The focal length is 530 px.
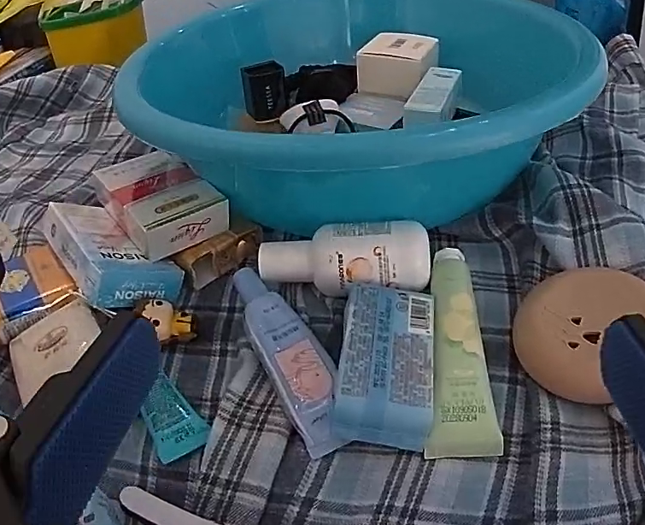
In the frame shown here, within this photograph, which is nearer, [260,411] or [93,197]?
[260,411]

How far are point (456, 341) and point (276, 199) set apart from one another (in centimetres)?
12.1

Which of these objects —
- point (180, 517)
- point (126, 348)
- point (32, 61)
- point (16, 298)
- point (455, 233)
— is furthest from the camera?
point (32, 61)

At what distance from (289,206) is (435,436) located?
0.143 m

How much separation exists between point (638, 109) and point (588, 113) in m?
0.049

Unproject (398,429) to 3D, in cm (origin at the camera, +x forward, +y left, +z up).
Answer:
(20.7, -2.9, -6.9)

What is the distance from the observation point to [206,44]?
1.375ft

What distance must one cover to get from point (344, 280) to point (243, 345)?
61 mm

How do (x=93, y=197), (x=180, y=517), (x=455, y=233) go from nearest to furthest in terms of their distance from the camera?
(x=180, y=517), (x=455, y=233), (x=93, y=197)

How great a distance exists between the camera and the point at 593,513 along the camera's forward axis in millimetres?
171

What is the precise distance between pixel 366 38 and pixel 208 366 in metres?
0.356

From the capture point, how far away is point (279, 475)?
0.693ft

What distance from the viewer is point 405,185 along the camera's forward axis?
0.261 metres

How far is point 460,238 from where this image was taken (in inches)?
12.38

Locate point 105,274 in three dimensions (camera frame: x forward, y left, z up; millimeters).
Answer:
(254, 111, -9)

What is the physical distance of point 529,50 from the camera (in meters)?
0.366

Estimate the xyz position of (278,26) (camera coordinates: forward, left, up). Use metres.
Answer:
(0.461, 0.045, 0.220)

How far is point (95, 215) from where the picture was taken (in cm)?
31.1

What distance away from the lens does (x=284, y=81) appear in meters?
0.409

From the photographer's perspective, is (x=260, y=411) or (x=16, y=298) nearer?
(x=260, y=411)

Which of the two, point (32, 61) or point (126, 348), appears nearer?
point (126, 348)

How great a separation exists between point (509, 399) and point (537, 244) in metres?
0.098

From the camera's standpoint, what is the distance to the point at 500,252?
11.83 inches
